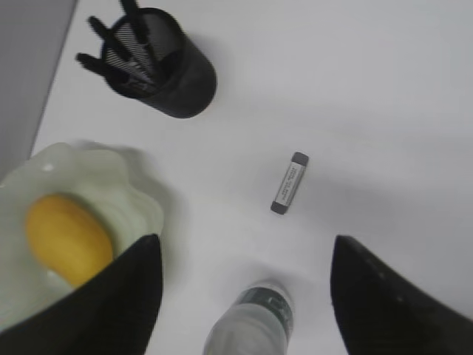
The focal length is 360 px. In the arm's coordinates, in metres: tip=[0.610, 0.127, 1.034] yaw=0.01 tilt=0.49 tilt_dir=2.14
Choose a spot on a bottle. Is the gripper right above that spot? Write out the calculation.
Bottle: pixel (255, 327)
Going straight down, the gripper lands at: (308, 210)
Error right in the picture ≈ -0.027 m
Error up in the picture ≈ -0.071 m
Picture right, in the arm's axes = (cos(yaw), sin(yaw)) = (cos(0.01), sin(0.01)) = (1.000, 0.010)
Picture up, in the arm's axes = (-sin(yaw), cos(yaw)) = (-0.010, 1.000)
Move = error right × picture right + error up × picture up = -0.027 × (1.000, 0.010) + (-0.071) × (-0.010, 1.000) = (-0.026, -0.071) m
Target = tip + move = (0.610, 0.127) + (-0.026, -0.071) = (0.584, 0.056) m
Length of the move = √((-0.026)² + (-0.071)²) = 0.076 m
Lined up (within 0.02 m)? 0.076 ≥ 0.02, so no
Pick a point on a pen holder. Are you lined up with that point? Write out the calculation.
Pen holder: pixel (181, 94)
Going straight down, the gripper lands at: (308, 210)
Error right in the picture ≈ -0.112 m
Error up in the picture ≈ 0.110 m
Picture right, in the arm's axes = (cos(yaw), sin(yaw)) = (cos(0.01), sin(0.01)) = (1.000, 0.010)
Picture up, in the arm's axes = (-sin(yaw), cos(yaw)) = (-0.010, 1.000)
Move = error right × picture right + error up × picture up = -0.112 × (1.000, 0.010) + 0.110 × (-0.010, 1.000) = (-0.113, 0.109) m
Target = tip + move = (0.610, 0.127) + (-0.113, 0.109) = (0.497, 0.236) m
Length of the move = √((-0.113)² + 0.109²) = 0.157 m
Lined up (within 0.02 m)? 0.157 ≥ 0.02, so no
